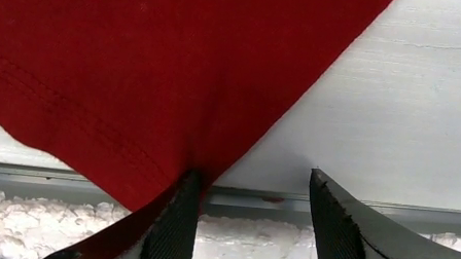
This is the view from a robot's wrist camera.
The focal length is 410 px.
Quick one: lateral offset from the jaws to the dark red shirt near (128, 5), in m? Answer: left 0.037 metres
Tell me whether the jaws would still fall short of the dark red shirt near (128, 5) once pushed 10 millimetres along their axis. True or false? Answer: true
